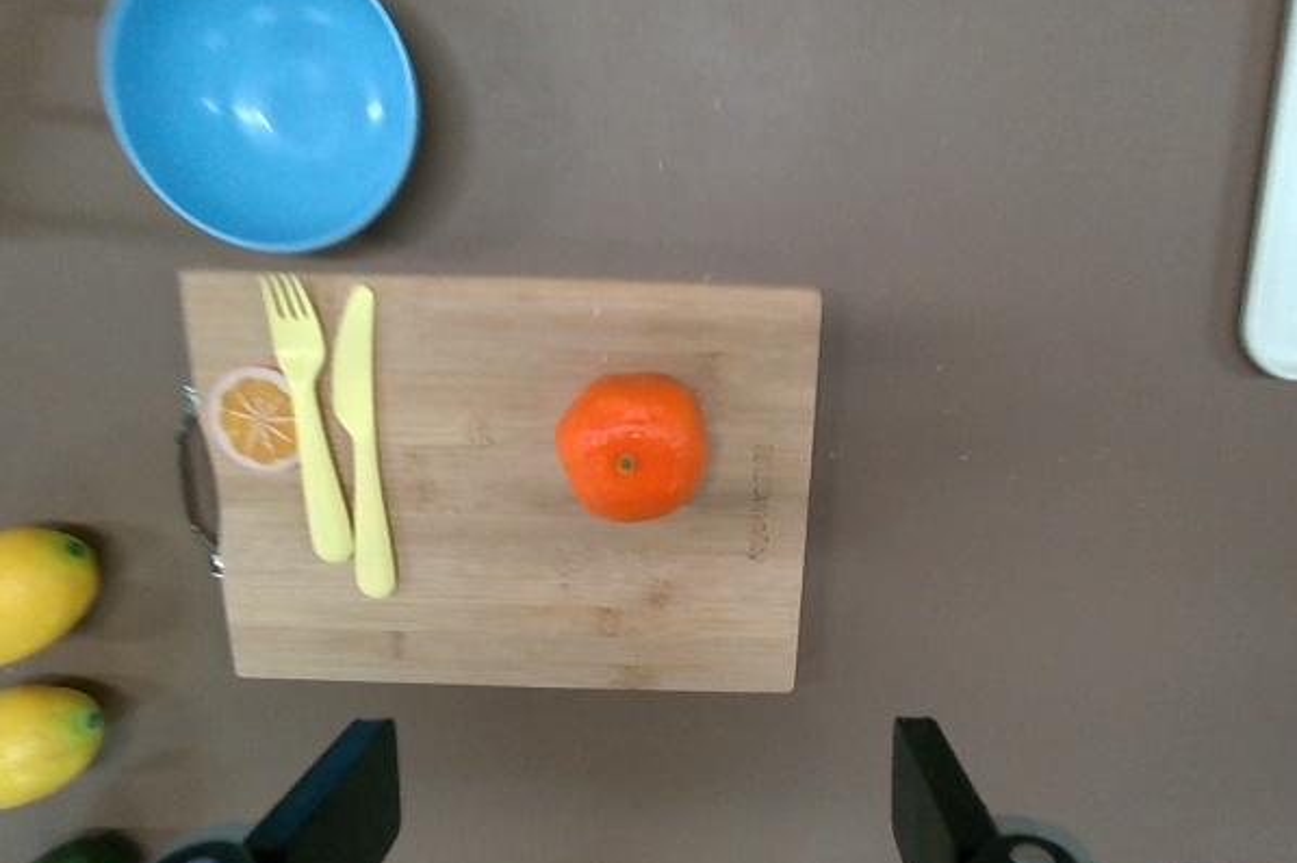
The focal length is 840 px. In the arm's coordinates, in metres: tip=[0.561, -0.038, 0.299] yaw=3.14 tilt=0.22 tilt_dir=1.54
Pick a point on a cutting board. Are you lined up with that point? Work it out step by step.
Cutting board: at (536, 593)
Where the gripper would land: (682, 376)
Offset right in the picture ≈ -0.087 m
Offset up in the picture ≈ -0.127 m
Picture right, in the arm's axes = (cos(yaw), sin(yaw)) = (cos(3.14), sin(3.14)) = (-1.000, 0.002)
Picture up, in the arm's axes = (-sin(yaw), cos(yaw)) = (-0.002, -1.000)
Move = offset right · picture right + offset up · picture up = -0.087 · (-1.000, 0.002) + (-0.127) · (-0.002, -1.000) = (0.087, 0.127) m
New position = tip + move = (0.561, -0.038) + (0.087, 0.127) = (0.648, 0.089) m
Distance to move = √(0.087² + 0.127²) = 0.154 m
Lined up (within 0.02 m)? 0.154 ≥ 0.02, so no
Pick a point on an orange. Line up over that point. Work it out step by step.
Orange: at (634, 443)
Where the gripper would land: (682, 376)
Offset right in the picture ≈ -0.022 m
Offset up in the picture ≈ -0.019 m
Picture right, in the arm's axes = (cos(yaw), sin(yaw)) = (cos(3.14), sin(3.14)) = (-1.000, 0.002)
Picture up, in the arm's axes = (-sin(yaw), cos(yaw)) = (-0.002, -1.000)
Move = offset right · picture right + offset up · picture up = -0.022 · (-1.000, 0.002) + (-0.019) · (-0.002, -1.000) = (0.022, 0.019) m
New position = tip + move = (0.561, -0.038) + (0.022, 0.019) = (0.583, -0.019) m
Distance to move = √(0.022² + 0.019²) = 0.029 m
Already lined up (within 0.02 m)? 0.029 ≥ 0.02, so no
